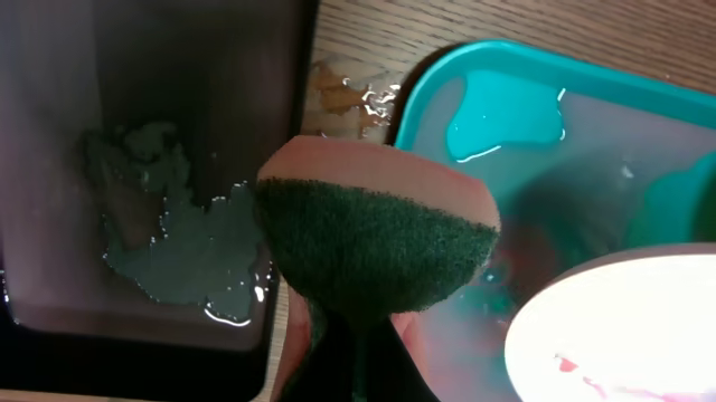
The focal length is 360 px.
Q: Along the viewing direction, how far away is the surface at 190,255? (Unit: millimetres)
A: roughly 240 mm
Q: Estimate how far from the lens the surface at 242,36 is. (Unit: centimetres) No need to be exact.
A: roughly 20 cm
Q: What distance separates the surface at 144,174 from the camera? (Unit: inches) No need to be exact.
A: roughly 9 in
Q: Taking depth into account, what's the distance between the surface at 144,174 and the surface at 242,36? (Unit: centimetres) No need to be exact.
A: roughly 10 cm
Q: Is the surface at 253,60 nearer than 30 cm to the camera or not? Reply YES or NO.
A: YES
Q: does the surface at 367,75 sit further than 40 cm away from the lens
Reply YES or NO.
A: NO
